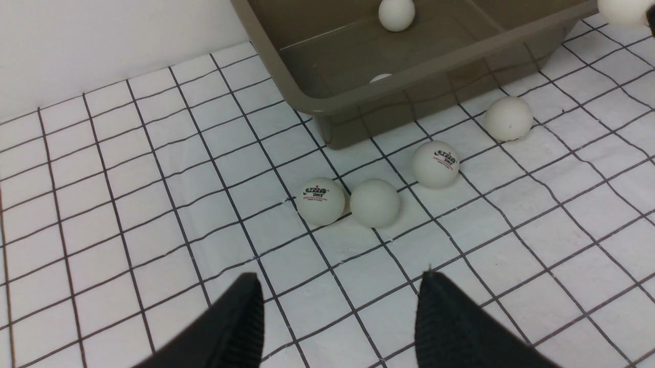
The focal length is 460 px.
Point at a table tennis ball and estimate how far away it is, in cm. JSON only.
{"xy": [374, 197], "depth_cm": 35.6}
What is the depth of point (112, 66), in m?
0.500
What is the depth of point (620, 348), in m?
0.311
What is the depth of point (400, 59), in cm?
49.7
